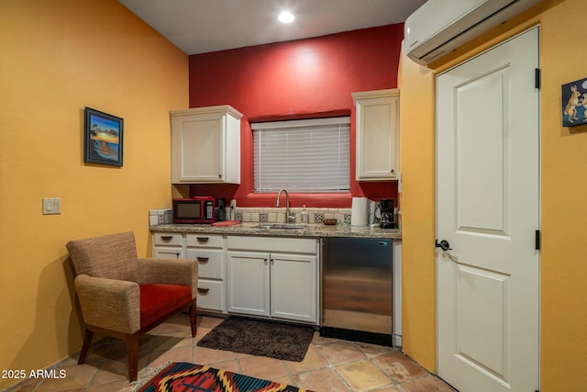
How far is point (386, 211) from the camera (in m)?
2.607
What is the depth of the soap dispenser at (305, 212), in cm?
305.5
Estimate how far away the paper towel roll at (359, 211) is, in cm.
274.6
